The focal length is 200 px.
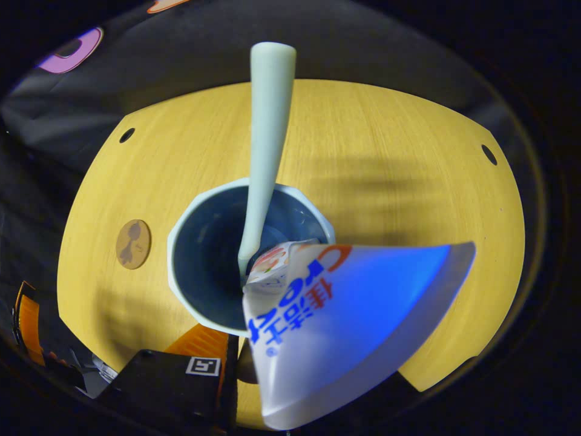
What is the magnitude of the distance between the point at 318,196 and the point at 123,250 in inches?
12.41

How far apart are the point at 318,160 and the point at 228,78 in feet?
1.070

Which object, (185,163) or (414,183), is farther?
(185,163)

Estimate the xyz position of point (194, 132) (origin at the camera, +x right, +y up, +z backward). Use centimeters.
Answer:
(-16.6, 17.9, -28.8)

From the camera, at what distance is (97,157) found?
32.5 centimetres

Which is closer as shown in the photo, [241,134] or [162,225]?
[162,225]

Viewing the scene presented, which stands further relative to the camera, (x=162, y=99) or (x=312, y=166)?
(x=162, y=99)

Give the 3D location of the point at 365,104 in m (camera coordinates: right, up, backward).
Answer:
(0.146, 0.227, -0.273)

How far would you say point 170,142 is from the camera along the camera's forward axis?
0.944 feet

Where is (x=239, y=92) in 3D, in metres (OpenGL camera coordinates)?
(-0.090, 0.302, -0.319)

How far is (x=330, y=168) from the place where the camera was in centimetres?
23.8

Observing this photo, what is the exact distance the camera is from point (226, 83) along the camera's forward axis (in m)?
0.331

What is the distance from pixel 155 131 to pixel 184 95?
14.1 centimetres

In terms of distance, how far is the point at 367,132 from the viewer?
0.825ft

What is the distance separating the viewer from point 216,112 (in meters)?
0.302

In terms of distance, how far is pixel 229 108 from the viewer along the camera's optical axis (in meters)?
0.303

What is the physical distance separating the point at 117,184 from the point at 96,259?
0.182 metres

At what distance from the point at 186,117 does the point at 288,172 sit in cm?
27.5

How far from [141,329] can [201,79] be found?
1.904 feet

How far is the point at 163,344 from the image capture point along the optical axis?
6.95 inches

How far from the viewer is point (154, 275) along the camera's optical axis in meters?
0.211
